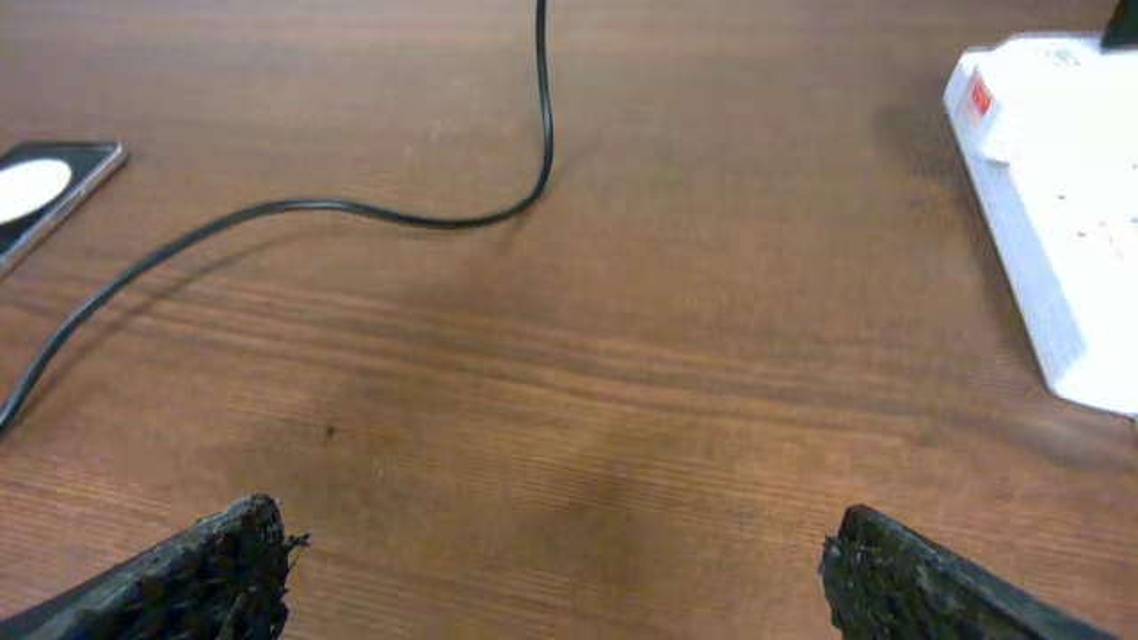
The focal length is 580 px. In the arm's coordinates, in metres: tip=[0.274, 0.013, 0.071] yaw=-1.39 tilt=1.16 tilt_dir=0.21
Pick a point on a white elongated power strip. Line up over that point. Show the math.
White elongated power strip: pixel (1041, 96)
Going straight down, the gripper lands: below the image
Offset right in the image ≈ 0.181 m
Offset up in the image ≈ 0.174 m
Image right, in the arm's axes = (cos(yaw), sin(yaw)) = (cos(-1.39), sin(-1.39)) = (0.180, -0.984)
Image up, in the arm's axes = (-sin(yaw), cos(yaw)) = (0.984, 0.180)
Move = offset right × image right + offset up × image up = 0.181 × (0.180, -0.984) + 0.174 × (0.984, 0.180) = (0.204, -0.147) m
Goal = tip + move = (0.274, 0.013) + (0.204, -0.147) = (0.478, -0.134) m
Length of the move = √(0.204² + (-0.147)²) = 0.251 m
Lined up before the move (within 0.02 m)? 0.251 ≥ 0.02, so no
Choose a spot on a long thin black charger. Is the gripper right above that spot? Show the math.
Long thin black charger: pixel (262, 210)
Going straight down, the gripper lands: below the image
Offset right in the image ≈ -0.158 m
Offset up in the image ≈ 0.196 m
Image right, in the arm's axes = (cos(yaw), sin(yaw)) = (cos(-1.39), sin(-1.39)) = (0.180, -0.984)
Image up, in the arm's axes = (-sin(yaw), cos(yaw)) = (0.984, 0.180)
Move = offset right × image right + offset up × image up = -0.158 × (0.180, -0.984) + 0.196 × (0.984, 0.180) = (0.164, 0.191) m
Goal = tip + move = (0.274, 0.013) + (0.164, 0.191) = (0.438, 0.204) m
Length of the move = √(0.164² + 0.191²) = 0.252 m
Lined up (within 0.02 m)? 0.252 ≥ 0.02, so no
